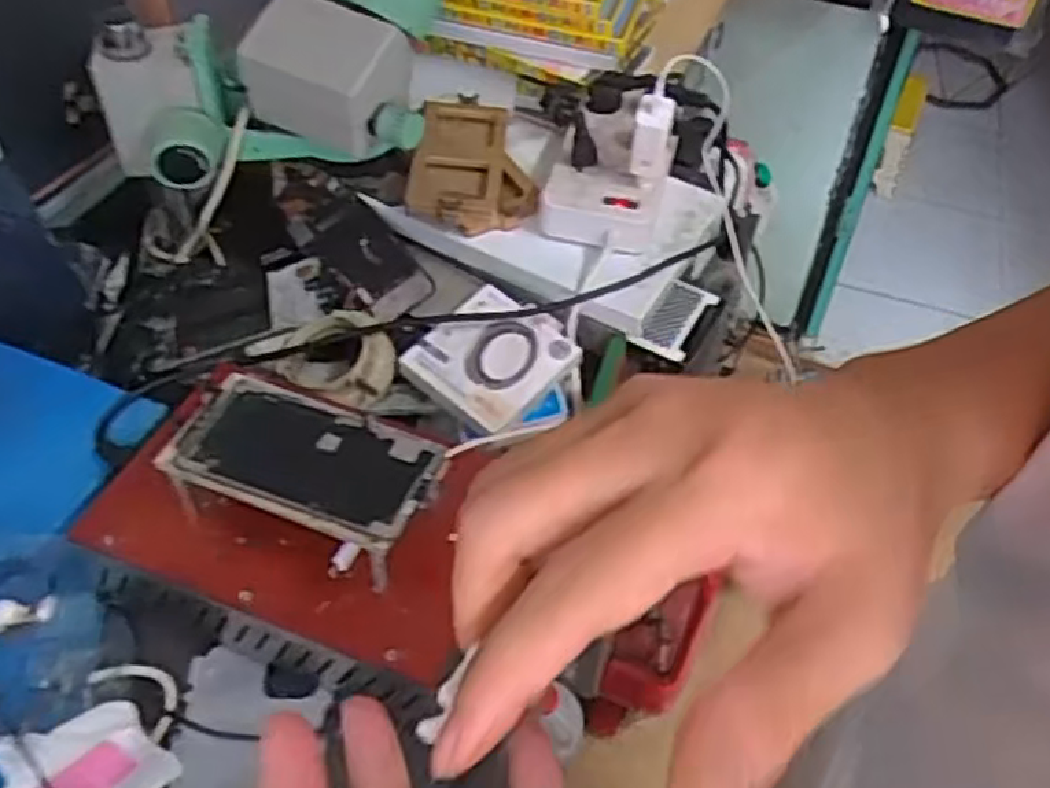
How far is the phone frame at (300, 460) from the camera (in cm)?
59.5
